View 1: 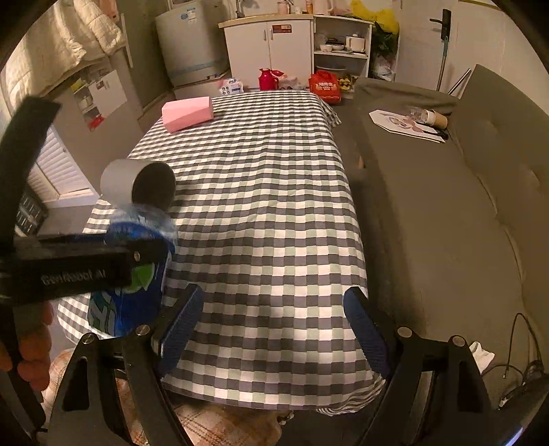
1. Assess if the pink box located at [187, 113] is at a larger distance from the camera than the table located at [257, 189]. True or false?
True.
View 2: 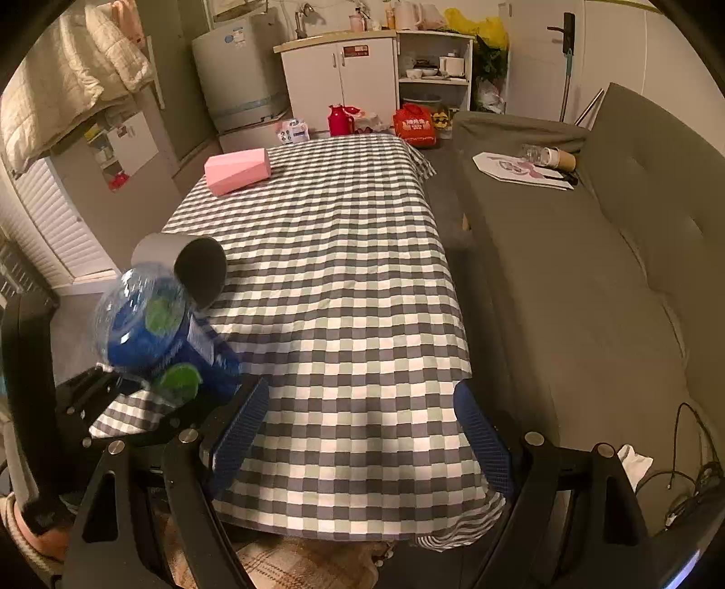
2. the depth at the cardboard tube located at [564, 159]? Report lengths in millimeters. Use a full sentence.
The cardboard tube located at [564, 159] is at a depth of 704 millimeters.
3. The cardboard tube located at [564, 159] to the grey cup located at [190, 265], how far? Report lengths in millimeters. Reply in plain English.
Straight-line distance, the cardboard tube located at [564, 159] to the grey cup located at [190, 265]: 1117 millimeters.
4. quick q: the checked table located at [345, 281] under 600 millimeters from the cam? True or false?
True.
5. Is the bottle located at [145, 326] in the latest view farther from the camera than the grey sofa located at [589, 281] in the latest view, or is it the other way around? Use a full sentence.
Comparing how far the bottle located at [145, 326] in the latest view and the grey sofa located at [589, 281] in the latest view are from the camera, the farther is the grey sofa.
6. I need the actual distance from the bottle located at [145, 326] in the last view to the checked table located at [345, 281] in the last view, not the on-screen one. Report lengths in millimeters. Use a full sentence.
From the bottle located at [145, 326] in the last view to the checked table located at [345, 281] in the last view it is 165 millimeters.
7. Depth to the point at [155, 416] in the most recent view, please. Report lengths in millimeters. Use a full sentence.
From the lens, the point at [155, 416] in the most recent view is about 179 millimeters away.
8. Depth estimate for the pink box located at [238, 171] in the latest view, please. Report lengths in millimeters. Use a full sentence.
By my estimate, the pink box located at [238, 171] in the latest view is 351 millimeters from the camera.
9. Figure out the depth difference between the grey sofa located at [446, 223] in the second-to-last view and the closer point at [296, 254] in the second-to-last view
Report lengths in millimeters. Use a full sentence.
Compared with the point at [296, 254] in the second-to-last view, the grey sofa located at [446, 223] in the second-to-last view is farther from the lens by 237 millimeters.
